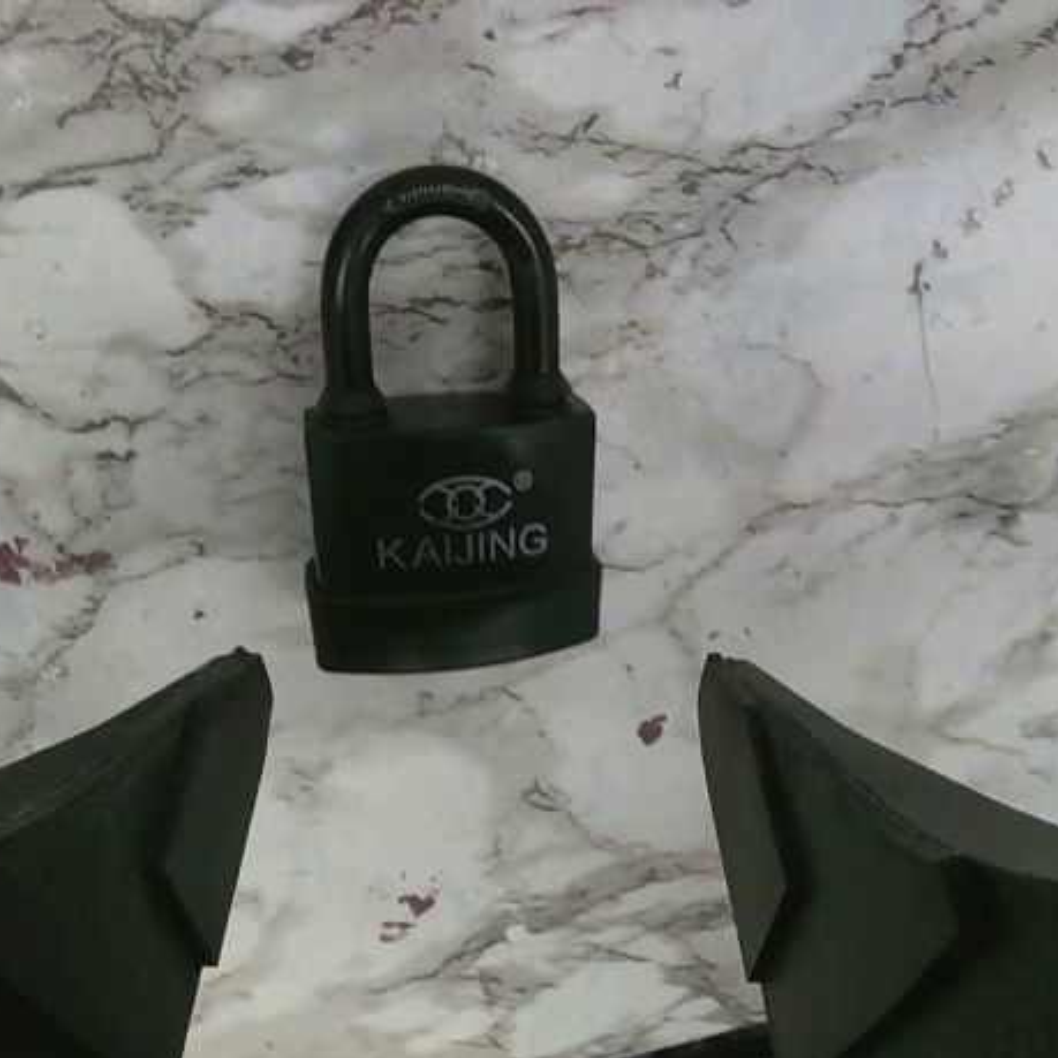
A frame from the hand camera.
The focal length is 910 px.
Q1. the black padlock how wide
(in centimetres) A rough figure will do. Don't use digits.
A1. five centimetres

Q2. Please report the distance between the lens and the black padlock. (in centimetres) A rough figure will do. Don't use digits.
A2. sixteen centimetres

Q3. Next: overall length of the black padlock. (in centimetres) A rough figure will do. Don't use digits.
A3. nine centimetres

